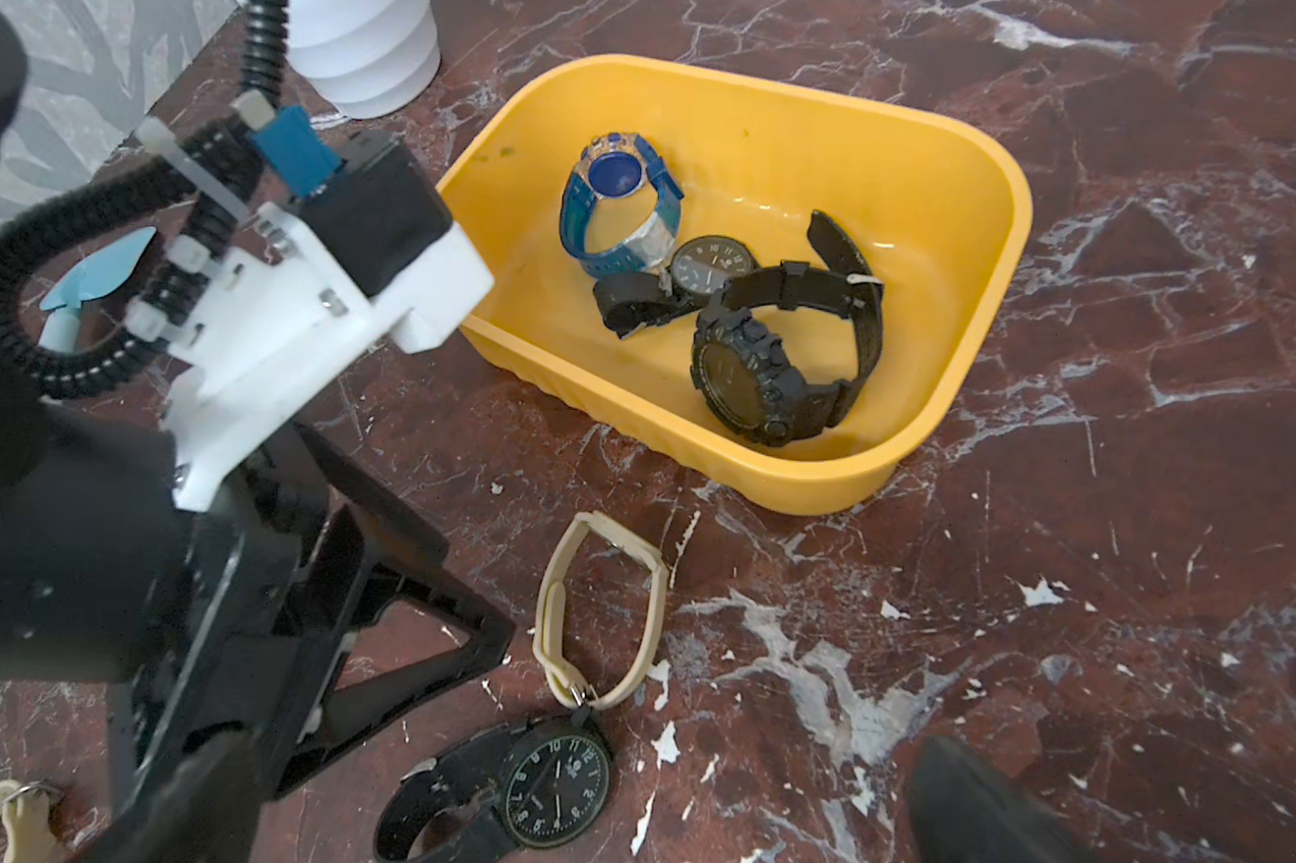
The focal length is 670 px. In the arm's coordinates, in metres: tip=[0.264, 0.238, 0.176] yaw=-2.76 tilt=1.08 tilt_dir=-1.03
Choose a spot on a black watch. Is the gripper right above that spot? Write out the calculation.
Black watch: pixel (554, 787)
Spot straight below the gripper: (716, 825)
Error right in the picture: about -0.052 m
Error up in the picture: about 0.009 m
Picture right, in the arm's axes = (cos(yaw), sin(yaw)) = (cos(-2.76), sin(-2.76)) = (-0.928, -0.372)
Picture up, in the arm's axes = (-sin(yaw), cos(yaw)) = (0.372, -0.928)
Move = error right * picture right + error up * picture up = -0.052 * (-0.928, -0.372) + 0.009 * (0.372, -0.928) = (0.052, 0.011) m
New position = tip + move = (0.264, 0.238) + (0.052, 0.011) = (0.316, 0.249) m
Distance to move = sqrt(0.052^2 + 0.011^2) = 0.053 m
Lined up (within 0.02 m)? 0.053 >= 0.02, so no
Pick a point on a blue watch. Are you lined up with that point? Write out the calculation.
Blue watch: pixel (616, 205)
Spot straight below the gripper: (716, 825)
Error right in the picture: about -0.026 m
Error up in the picture: about 0.280 m
Picture right, in the arm's axes = (cos(yaw), sin(yaw)) = (cos(-2.76), sin(-2.76)) = (-0.928, -0.372)
Picture up, in the arm's axes = (-sin(yaw), cos(yaw)) = (0.372, -0.928)
Move = error right * picture right + error up * picture up = -0.026 * (-0.928, -0.372) + 0.280 * (0.372, -0.928) = (0.128, -0.250) m
New position = tip + move = (0.264, 0.238) + (0.128, -0.250) = (0.392, -0.012) m
Distance to move = sqrt(0.128^2 + (-0.250)^2) = 0.281 m
Lined up (within 0.02 m)? 0.281 >= 0.02, so no
